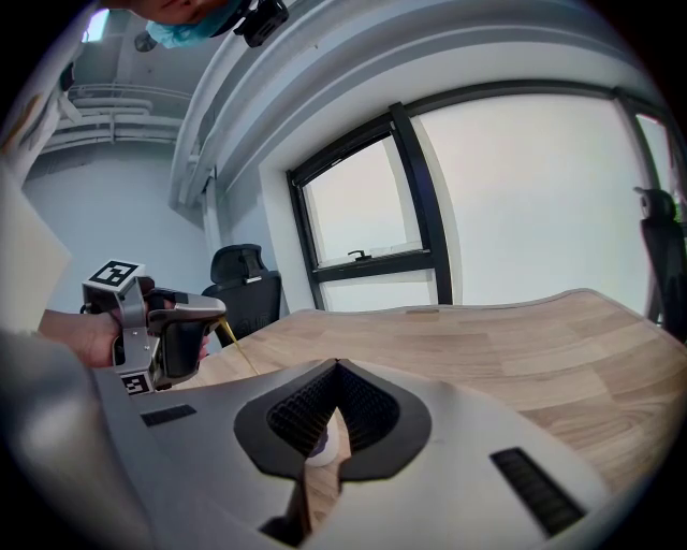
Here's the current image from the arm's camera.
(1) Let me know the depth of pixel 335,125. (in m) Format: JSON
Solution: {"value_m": 0.73}
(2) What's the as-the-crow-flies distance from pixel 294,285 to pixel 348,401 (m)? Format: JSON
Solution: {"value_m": 1.04}
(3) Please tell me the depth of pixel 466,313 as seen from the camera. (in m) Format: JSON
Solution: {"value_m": 0.43}
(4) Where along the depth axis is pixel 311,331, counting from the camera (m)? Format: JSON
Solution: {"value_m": 0.58}
